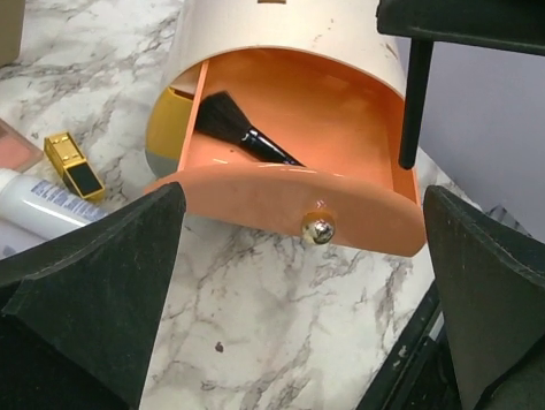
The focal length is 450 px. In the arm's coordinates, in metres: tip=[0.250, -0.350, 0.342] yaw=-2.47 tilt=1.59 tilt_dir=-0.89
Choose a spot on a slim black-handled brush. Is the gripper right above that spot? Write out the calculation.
Slim black-handled brush: at (221, 119)
Spot straight below the gripper: (127, 396)
Gap right in the picture: about -0.007 m (as if seen from straight overhead; perspective puts the point's pixel right of the landing spot)
Gap up in the picture: about 0.141 m
Picture right, in the arm's axes = (cos(yaw), sin(yaw)) = (cos(-2.47), sin(-2.47)) = (-0.783, -0.622)
Picture up, in the arm's axes = (-sin(yaw), cos(yaw)) = (0.622, -0.783)
Move = gap right * picture right + gap up * picture up = -0.007 * (-0.783, -0.622) + 0.141 * (0.622, -0.783) = (0.093, -0.106) m
New position = tip + move = (0.250, -0.350) + (0.093, -0.106) = (0.343, -0.456) m
Length of the move = sqrt(0.093^2 + (-0.106)^2) = 0.141 m
Lined up (within 0.02 m)? 0.141 >= 0.02, so no
